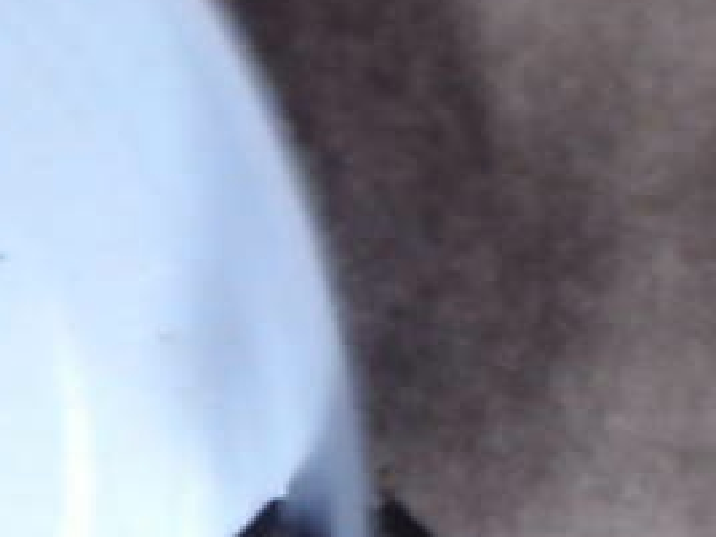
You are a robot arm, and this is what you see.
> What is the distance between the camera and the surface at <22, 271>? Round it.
Judging by eye, the surface at <22, 271> is 15cm from the camera.
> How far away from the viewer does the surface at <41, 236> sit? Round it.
The camera depth at the surface at <41, 236> is 15cm.
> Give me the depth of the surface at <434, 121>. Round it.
In this image, the depth of the surface at <434, 121> is roughly 13cm.
